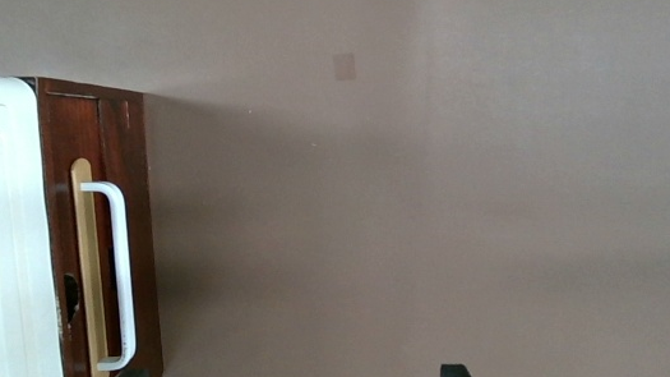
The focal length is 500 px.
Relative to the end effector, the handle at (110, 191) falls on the left.
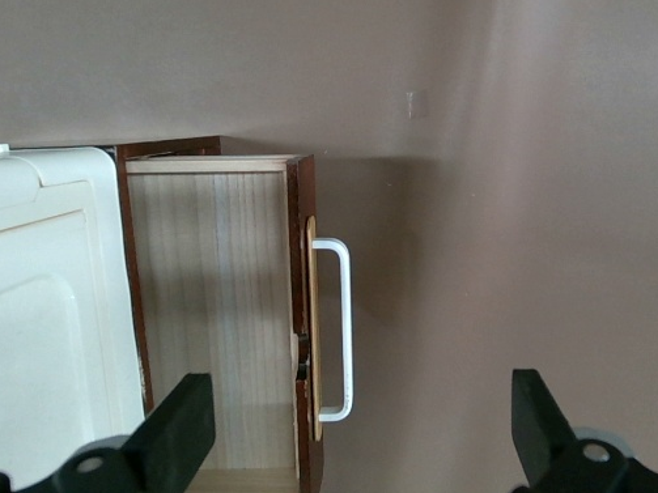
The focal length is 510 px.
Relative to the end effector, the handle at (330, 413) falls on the left.
